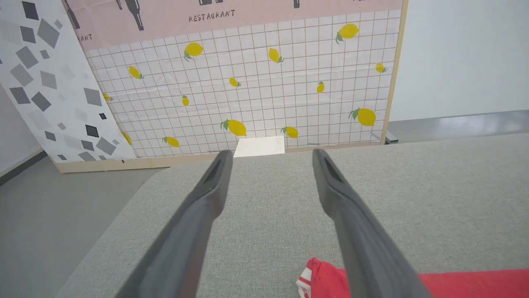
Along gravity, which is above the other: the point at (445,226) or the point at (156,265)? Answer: The point at (156,265)
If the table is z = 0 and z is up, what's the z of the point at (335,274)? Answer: About 15 mm
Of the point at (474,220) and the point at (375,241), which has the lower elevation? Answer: The point at (474,220)
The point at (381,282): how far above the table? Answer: About 176 mm
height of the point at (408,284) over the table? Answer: About 178 mm
